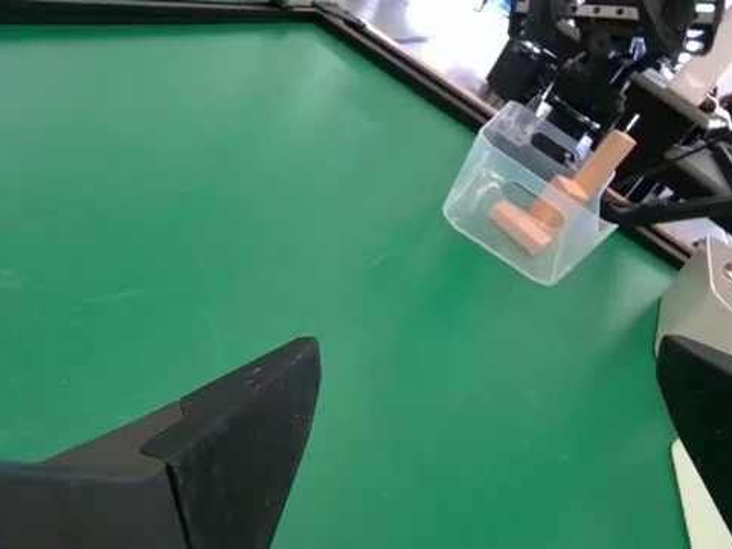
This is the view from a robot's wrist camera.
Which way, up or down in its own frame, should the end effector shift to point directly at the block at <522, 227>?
Down.
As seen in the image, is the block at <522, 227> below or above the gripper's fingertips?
Above.
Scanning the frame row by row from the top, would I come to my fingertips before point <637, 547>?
Yes.
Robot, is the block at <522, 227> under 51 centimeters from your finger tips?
Yes.
